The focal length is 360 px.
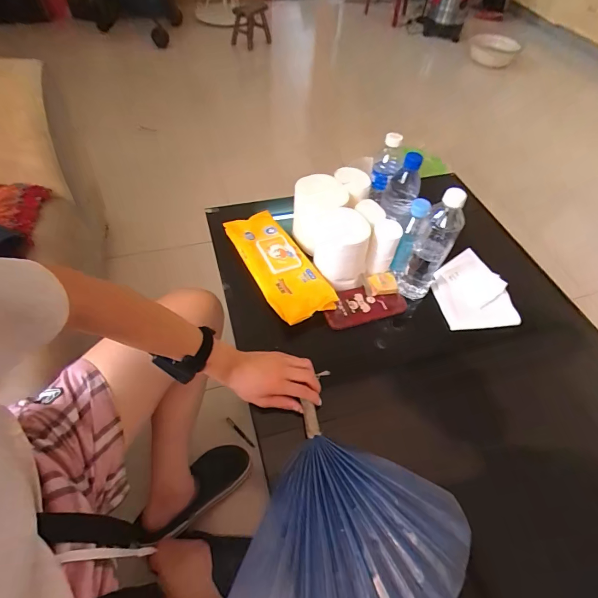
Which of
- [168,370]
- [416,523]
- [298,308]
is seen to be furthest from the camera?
[298,308]

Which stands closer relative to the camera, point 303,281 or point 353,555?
point 353,555

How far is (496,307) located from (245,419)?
66.4 centimetres

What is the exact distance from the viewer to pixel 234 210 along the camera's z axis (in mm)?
848

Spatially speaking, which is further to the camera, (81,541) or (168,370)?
(168,370)

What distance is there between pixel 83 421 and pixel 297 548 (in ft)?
1.167

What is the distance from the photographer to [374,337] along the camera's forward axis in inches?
35.71

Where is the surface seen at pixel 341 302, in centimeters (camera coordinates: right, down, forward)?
(8.3, 0.8, 70.7)

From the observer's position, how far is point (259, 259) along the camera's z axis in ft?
2.361

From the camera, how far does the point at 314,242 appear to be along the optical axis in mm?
763

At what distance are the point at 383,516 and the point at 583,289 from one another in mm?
1312

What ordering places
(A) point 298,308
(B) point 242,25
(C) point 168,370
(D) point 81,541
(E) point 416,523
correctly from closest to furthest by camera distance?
(D) point 81,541
(E) point 416,523
(C) point 168,370
(A) point 298,308
(B) point 242,25

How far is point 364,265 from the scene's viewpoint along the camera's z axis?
732 millimetres

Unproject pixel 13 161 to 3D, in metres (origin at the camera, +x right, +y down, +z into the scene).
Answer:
(-0.622, -0.300, 0.790)

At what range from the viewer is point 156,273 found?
1312mm

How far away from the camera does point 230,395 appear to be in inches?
39.72

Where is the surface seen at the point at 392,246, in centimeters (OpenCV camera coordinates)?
(17.2, -9.7, 66.8)

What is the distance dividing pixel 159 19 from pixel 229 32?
37.9 cm

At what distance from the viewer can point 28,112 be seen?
2.538ft

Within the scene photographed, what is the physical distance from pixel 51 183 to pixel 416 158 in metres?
0.839

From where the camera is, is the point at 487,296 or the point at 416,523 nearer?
the point at 416,523

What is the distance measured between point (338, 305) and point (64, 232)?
0.693 metres

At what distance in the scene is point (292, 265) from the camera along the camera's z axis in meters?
0.711
